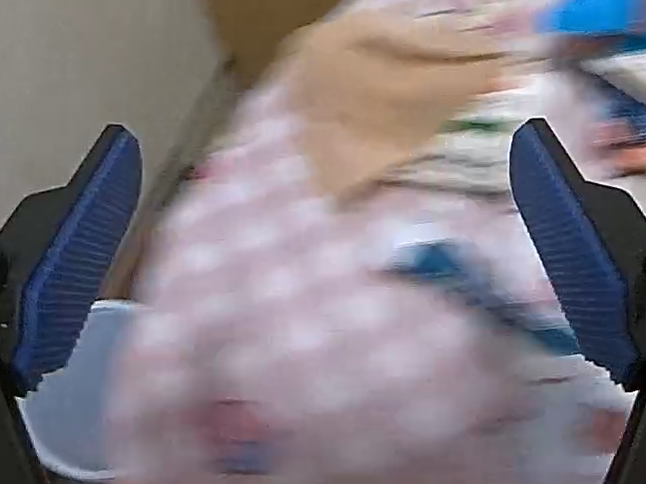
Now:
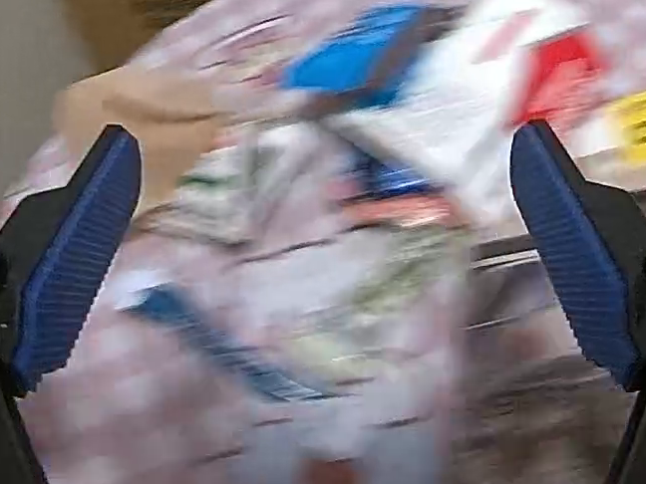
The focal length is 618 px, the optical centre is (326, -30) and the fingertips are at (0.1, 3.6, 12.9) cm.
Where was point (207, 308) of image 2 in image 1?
[474, 263]
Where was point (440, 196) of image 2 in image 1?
out of view
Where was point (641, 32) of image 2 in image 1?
out of view
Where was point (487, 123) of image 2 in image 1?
out of view
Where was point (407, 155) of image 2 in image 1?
out of view
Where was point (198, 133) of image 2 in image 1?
[470, 75]
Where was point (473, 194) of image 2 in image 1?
out of view
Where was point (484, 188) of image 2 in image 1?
out of view
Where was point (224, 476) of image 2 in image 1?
[500, 443]
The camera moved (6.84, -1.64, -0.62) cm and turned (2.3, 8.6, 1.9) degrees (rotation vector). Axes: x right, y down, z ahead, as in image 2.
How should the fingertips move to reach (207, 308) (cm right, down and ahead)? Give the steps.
In image 1: (474, 263)
Lens distortion: too large to triangulate
Estimated depth: about 19.9 cm
Right of the camera: about -4.4 cm
Down from the camera: about 12.4 cm
From the fingertips = (right, down, depth) - fingertips = (-4.4, 12.4, 19.9) - (0.1, 3.6, 12.9) = (-4.5, 8.8, 7.0) cm
Between the fingers? no
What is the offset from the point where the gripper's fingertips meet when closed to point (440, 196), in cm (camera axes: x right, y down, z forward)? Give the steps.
In image 1: out of view, so can't triangulate
Estimated depth: about 21.2 cm
Right of the camera: about 4.2 cm
Down from the camera: about 8.3 cm
From the fingertips = (right, down, depth) - fingertips = (4.2, 8.3, 21.2) - (0.1, 3.6, 12.9) = (4.1, 4.7, 8.3) cm
Between the fingers? no
